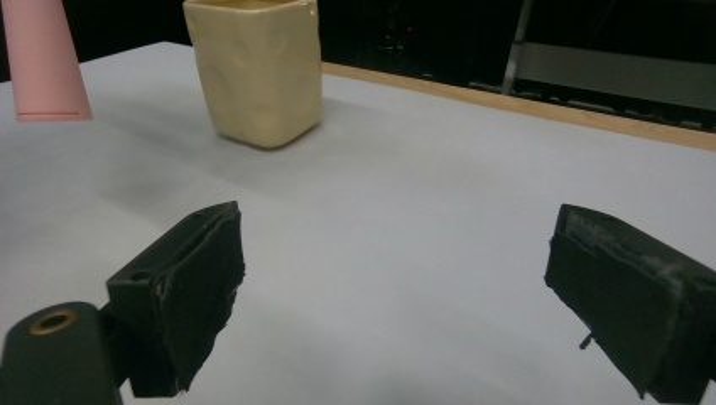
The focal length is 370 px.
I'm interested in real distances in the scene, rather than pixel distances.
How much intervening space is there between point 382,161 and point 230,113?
0.13 metres

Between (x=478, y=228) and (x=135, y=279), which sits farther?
(x=478, y=228)

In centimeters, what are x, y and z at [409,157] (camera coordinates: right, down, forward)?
(4.4, -3.7, 30.7)

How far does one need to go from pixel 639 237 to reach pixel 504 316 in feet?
0.40

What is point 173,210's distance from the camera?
25.2 centimetres

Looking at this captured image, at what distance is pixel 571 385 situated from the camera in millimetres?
156

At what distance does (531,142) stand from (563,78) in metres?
1.43

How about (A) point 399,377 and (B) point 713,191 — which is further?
(B) point 713,191

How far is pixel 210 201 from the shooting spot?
260mm

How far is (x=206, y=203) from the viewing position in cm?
25.8

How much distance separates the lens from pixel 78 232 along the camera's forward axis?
0.23m

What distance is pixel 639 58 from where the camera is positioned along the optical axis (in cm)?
132.9

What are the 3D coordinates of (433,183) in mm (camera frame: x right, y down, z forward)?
(57, -14, 276)

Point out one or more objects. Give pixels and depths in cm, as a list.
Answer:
- cup (257, 71): 26.8 cm

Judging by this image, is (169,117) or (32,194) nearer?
(32,194)

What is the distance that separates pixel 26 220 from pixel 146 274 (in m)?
0.26

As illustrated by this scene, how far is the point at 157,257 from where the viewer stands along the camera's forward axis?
0.07m

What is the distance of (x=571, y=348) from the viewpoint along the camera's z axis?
0.556ft
